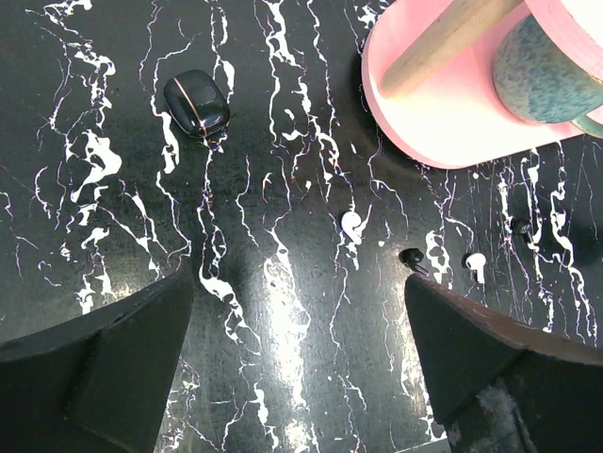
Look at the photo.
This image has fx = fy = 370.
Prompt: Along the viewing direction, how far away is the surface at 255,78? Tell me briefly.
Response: Approximately 0.336 m.

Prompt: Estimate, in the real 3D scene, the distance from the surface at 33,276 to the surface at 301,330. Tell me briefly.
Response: Roughly 0.216 m in a straight line.

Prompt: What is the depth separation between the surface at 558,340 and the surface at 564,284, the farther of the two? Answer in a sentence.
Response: That's about 0.335 m.

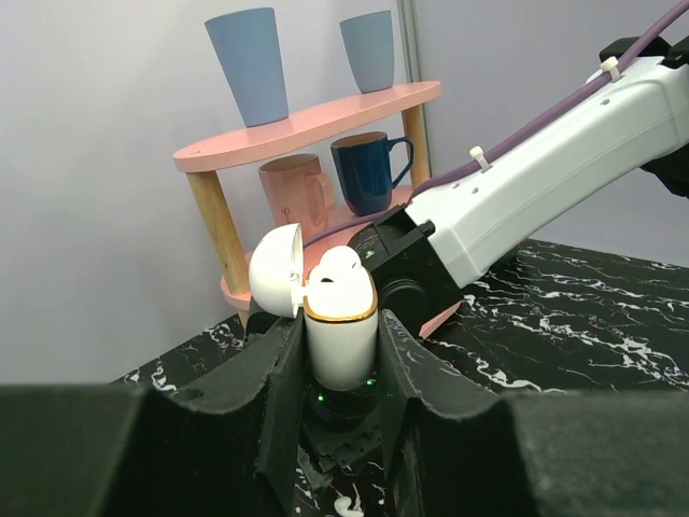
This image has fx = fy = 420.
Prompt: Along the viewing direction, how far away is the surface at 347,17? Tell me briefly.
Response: Approximately 0.858 m.

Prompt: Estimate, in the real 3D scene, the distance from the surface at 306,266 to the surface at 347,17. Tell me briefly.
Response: Roughly 0.609 m in a straight line.

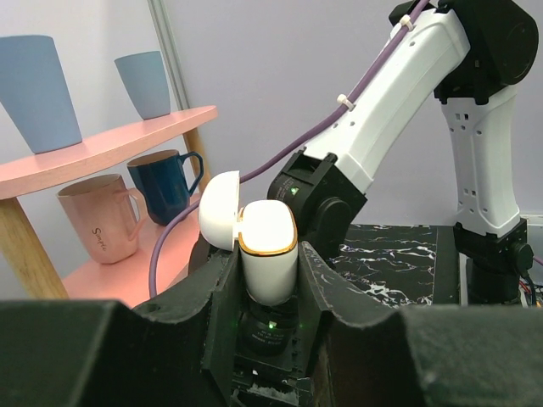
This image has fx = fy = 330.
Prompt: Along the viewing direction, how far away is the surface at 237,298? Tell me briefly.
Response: Approximately 0.117 m.

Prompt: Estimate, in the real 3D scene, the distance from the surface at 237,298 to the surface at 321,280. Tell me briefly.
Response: Roughly 0.034 m in a straight line.

